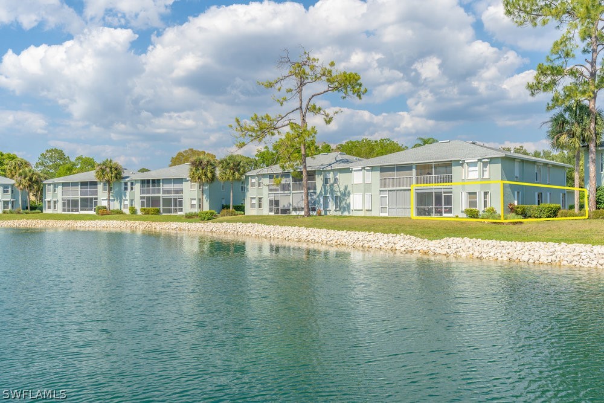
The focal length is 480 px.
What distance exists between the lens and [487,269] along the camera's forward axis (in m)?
24.0

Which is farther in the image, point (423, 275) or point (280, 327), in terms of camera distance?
point (423, 275)

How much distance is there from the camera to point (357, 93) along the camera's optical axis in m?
51.9

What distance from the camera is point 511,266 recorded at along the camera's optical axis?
24938 mm

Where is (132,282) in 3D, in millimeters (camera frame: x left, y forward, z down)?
(7495, 21266, 3580)

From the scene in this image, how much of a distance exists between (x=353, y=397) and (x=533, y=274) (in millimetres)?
16081

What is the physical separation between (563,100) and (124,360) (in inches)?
1522

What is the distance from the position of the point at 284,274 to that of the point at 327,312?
7578mm

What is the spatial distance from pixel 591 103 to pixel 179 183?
177ft

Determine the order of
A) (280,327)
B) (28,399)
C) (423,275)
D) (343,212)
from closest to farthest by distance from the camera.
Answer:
(28,399) → (280,327) → (423,275) → (343,212)

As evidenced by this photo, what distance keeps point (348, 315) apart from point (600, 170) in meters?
41.7

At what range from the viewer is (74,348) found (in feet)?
39.8

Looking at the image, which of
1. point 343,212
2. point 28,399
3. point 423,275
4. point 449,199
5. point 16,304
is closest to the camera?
point 28,399

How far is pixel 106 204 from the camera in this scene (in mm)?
79625

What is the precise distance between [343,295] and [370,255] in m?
12.2

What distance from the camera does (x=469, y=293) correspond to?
18234 mm

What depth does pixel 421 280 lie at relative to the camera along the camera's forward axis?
69.5ft

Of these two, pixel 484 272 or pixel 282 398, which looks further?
pixel 484 272

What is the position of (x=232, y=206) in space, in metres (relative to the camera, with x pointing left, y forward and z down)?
(10.01, 69.00, 0.69)

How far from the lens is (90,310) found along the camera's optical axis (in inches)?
634

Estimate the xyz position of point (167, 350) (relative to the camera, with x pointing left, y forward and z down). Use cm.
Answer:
(338, 1203, 372)

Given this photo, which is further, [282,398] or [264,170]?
[264,170]

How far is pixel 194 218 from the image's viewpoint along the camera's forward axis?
2480 inches
